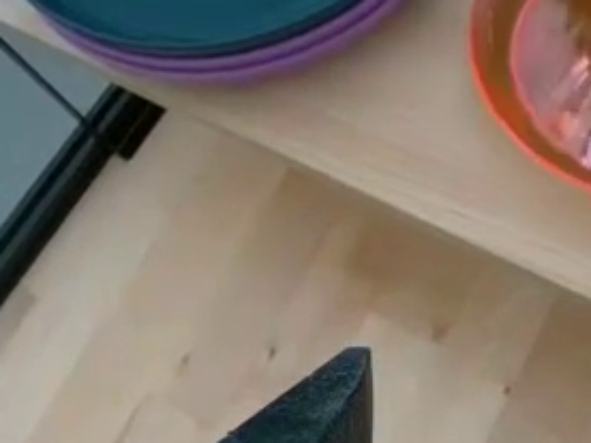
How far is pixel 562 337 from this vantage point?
370mm

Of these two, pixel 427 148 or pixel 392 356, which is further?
pixel 392 356

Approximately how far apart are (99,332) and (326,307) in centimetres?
13.7

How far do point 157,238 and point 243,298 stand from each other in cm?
7.1

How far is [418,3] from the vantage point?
11.95 inches

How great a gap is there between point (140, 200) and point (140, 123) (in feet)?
0.180

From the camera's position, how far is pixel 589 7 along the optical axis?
276 mm

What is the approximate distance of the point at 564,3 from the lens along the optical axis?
27.8 cm

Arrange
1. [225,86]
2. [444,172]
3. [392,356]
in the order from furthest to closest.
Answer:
1. [392,356]
2. [225,86]
3. [444,172]

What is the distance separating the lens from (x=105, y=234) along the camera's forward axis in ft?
1.538

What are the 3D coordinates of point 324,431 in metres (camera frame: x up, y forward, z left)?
(-0.022, 0.073, -0.003)

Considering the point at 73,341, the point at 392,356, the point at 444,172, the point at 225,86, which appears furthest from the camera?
the point at 73,341

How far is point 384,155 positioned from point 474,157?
0.036m

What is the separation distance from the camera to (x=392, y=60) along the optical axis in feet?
0.971

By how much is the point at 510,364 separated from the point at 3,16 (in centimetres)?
30.4

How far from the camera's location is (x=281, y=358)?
0.407m

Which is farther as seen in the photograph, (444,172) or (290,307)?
(290,307)

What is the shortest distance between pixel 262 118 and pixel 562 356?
0.210 m

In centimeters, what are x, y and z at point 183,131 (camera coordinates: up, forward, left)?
(5.9, 48.6, 7.1)

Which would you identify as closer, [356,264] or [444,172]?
[444,172]

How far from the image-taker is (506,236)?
255 millimetres

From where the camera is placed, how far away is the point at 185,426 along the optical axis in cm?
40.6

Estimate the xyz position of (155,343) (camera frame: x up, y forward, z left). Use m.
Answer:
(-0.073, 0.431, 0.080)
